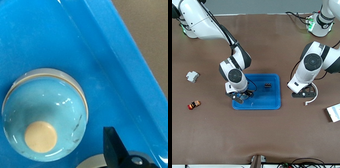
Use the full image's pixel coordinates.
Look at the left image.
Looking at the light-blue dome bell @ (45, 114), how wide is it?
60 mm.
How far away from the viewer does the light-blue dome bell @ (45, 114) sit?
132 mm.
